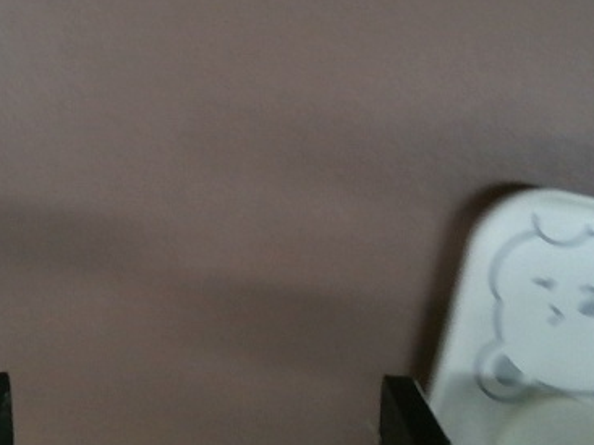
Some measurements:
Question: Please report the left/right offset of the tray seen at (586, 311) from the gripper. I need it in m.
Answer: right 0.175

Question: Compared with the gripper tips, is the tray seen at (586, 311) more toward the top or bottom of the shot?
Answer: top

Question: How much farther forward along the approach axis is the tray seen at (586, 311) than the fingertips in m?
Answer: 0.127

